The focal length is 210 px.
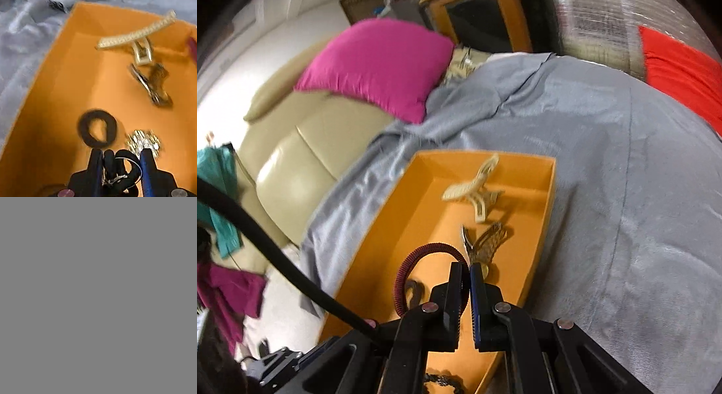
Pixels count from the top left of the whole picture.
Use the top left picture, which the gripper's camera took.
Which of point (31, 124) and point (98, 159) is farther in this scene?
point (31, 124)

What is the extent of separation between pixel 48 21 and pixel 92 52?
15.4 cm

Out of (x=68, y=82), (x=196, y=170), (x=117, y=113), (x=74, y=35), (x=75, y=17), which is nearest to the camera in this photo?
(x=196, y=170)

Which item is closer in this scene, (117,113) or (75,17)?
(117,113)

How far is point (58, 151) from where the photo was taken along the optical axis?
215mm

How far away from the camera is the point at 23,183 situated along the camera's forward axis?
187 millimetres

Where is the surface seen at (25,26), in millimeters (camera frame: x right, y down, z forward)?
(-148, -143, 384)

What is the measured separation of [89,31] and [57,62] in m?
0.11

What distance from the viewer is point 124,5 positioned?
50.5cm

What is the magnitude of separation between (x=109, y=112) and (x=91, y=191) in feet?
0.57

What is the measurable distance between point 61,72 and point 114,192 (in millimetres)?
212

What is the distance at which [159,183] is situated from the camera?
8.2cm

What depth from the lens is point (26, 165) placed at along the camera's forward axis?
0.653ft

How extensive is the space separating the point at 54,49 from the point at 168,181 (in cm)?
20.4

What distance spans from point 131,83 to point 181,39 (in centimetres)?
13.3

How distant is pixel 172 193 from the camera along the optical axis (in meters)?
0.07

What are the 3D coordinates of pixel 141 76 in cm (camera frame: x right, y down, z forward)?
(5.9, -3.0, 28.1)

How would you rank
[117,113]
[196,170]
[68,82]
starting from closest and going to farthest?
[196,170] < [117,113] < [68,82]

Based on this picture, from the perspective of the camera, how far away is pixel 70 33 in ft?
1.01

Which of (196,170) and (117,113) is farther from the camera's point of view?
(117,113)

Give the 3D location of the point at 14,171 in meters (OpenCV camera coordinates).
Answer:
(-0.077, 0.065, 0.173)

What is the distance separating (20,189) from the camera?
181 millimetres

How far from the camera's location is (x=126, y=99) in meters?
0.27
